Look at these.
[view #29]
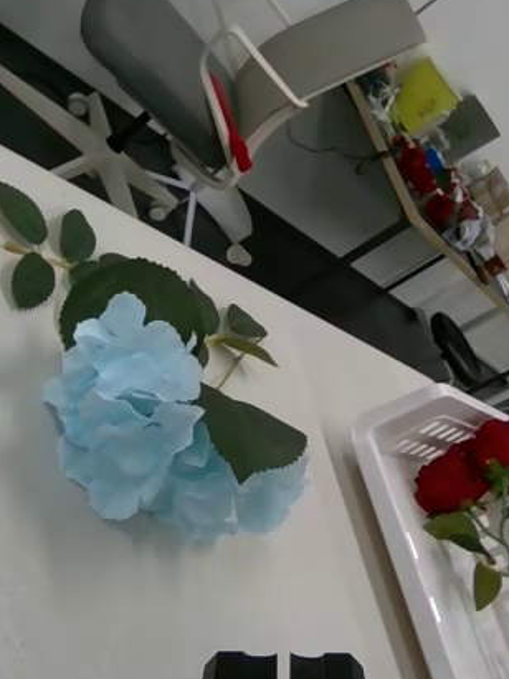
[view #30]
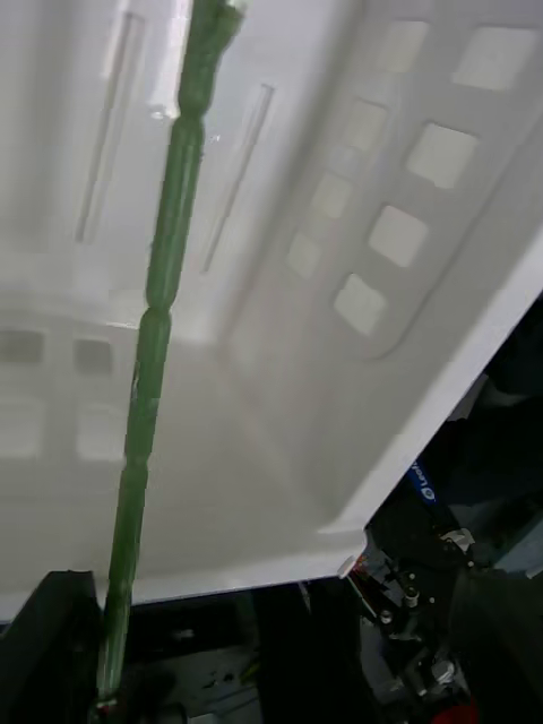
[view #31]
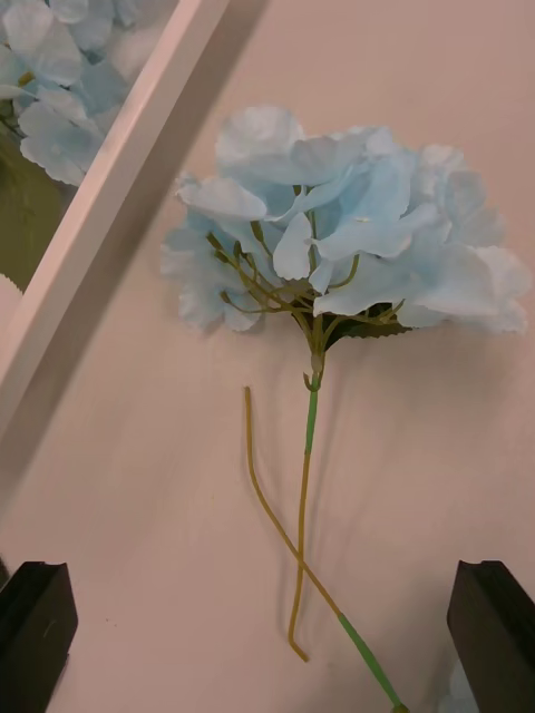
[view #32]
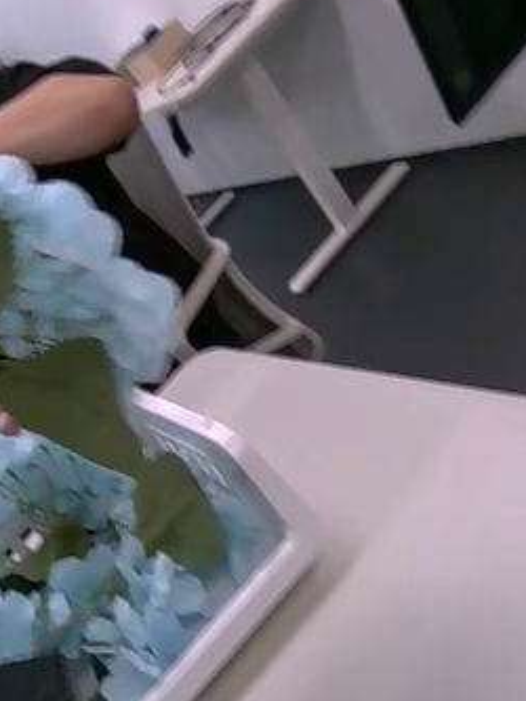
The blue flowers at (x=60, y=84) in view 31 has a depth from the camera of 220 mm.
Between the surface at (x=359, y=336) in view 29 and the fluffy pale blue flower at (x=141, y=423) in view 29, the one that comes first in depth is the fluffy pale blue flower at (x=141, y=423) in view 29.
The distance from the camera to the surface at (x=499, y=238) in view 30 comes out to 120 mm.
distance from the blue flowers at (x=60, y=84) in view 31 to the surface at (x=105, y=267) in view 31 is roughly 103 mm
